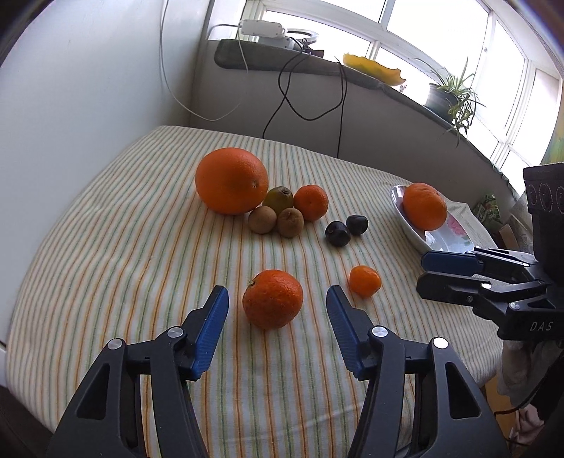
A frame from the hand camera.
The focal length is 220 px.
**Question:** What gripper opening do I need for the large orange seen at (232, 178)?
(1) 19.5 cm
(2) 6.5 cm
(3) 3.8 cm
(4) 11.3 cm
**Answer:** (2)

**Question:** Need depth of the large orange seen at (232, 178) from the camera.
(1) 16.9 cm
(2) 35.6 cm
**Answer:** (1)

